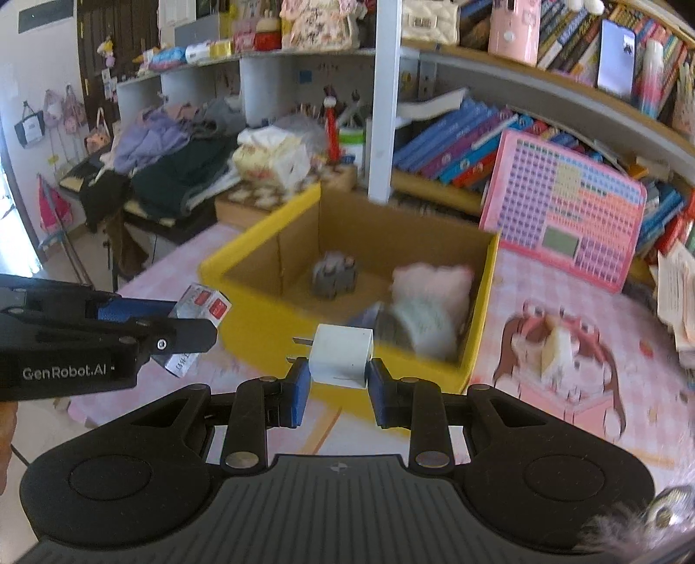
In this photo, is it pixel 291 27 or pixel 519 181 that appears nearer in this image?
pixel 519 181

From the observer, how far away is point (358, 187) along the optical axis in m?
0.71

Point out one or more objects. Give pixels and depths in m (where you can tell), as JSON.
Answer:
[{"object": "fuzzy keyring", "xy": [643, 525]}, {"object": "pink calculator board", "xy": [565, 208], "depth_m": 0.461}, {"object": "grey toy", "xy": [335, 276], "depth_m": 0.400}, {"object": "white plug adapter", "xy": [342, 354], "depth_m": 0.139}, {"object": "pink plush", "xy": [435, 278], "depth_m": 0.343}, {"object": "yellow cardboard box", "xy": [256, 321], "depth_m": 0.271}]

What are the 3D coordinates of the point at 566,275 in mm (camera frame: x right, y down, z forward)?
(415, -24, 481)

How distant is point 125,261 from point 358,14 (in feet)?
2.51

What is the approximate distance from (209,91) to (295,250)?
3.265 ft

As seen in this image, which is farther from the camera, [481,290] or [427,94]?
[427,94]

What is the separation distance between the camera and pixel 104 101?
143.4cm

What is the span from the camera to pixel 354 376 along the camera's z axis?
0.14 m

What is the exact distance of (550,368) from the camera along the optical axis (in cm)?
30.4

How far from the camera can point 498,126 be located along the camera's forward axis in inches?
19.93

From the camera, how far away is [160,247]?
60.8 centimetres

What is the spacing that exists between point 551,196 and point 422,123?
0.30 metres

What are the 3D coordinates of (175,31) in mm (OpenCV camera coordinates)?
(-643, -1024, 859)

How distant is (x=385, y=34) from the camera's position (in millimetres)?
431

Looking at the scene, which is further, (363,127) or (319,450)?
(363,127)

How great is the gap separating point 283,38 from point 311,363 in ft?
2.13

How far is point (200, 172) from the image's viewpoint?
576 millimetres
